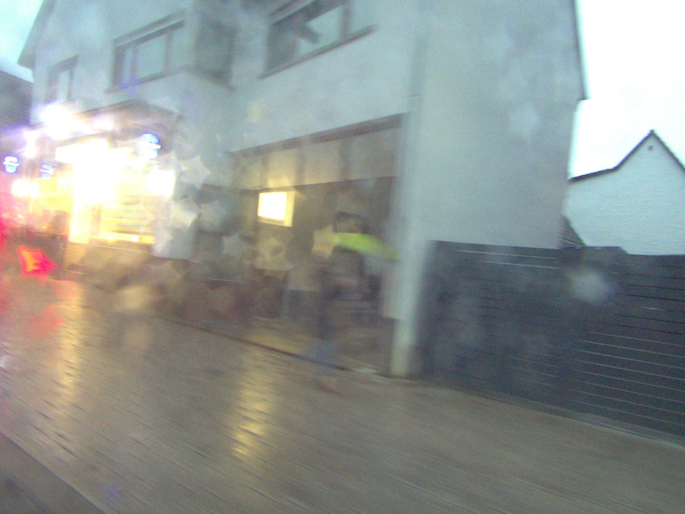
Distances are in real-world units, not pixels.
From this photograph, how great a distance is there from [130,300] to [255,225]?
3366mm

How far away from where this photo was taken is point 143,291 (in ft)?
29.1

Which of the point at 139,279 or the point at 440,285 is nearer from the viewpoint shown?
the point at 440,285

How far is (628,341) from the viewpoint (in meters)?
4.65

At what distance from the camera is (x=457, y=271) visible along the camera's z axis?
18.5 ft

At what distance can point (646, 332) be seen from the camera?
15.0ft

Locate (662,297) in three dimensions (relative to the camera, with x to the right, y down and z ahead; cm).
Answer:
(335, 41, 452)

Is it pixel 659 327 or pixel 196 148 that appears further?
pixel 196 148

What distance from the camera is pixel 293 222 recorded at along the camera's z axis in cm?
1075

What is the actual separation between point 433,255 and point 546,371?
197 cm

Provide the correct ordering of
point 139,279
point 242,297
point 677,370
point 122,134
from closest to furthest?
point 677,370 < point 242,297 < point 139,279 < point 122,134

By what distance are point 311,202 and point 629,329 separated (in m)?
7.84

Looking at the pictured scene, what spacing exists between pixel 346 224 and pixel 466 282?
269 inches

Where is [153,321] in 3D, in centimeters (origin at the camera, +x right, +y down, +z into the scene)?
(-350, 115, 768)

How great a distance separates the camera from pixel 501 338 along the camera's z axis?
535 centimetres

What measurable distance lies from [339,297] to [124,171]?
25.0 ft

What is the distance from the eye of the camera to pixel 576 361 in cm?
489

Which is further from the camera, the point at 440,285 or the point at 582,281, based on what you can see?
the point at 440,285

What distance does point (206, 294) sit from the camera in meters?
8.21

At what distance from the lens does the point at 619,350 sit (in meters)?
4.71

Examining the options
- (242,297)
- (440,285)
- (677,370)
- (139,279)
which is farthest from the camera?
(139,279)

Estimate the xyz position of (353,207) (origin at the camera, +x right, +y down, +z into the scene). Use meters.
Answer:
(0.32, -1.35, 12.19)

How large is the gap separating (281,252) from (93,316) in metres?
4.37
